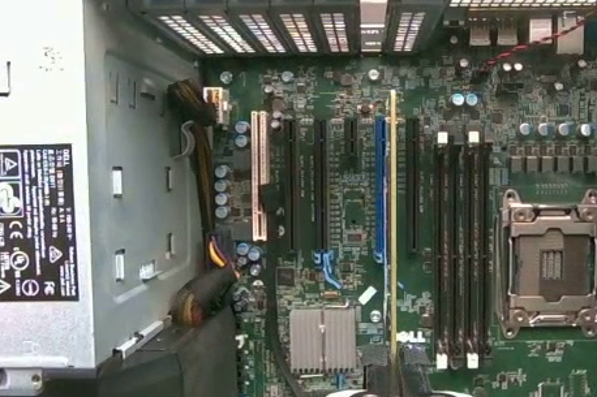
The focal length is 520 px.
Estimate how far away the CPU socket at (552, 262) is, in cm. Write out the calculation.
Physical size ≈ 8.4 cm
Opposite edges: (552, 205), (552, 327)
Apparent size = 327 − 205 = 122 px
Depth = focal length × physical size ÷ apparent size = 520 × 8.4 ÷ 122 = 35.8 cm
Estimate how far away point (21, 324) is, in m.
0.209
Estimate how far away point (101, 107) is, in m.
0.217
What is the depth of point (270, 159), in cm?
35.1
